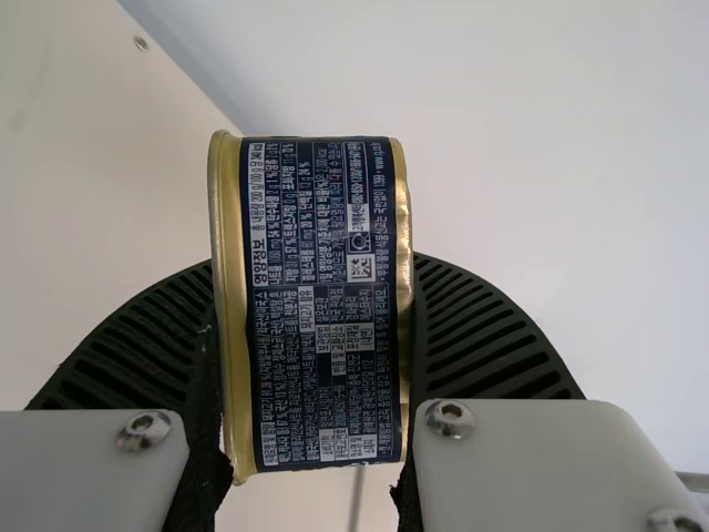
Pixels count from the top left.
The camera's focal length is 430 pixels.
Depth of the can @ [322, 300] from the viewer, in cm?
10.4 cm
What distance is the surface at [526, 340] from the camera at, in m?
0.095 m
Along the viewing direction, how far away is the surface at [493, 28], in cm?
45.6 cm
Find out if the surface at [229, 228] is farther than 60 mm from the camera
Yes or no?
yes
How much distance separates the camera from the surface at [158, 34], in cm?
51.5 cm
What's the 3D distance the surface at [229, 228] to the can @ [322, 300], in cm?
2.8 cm
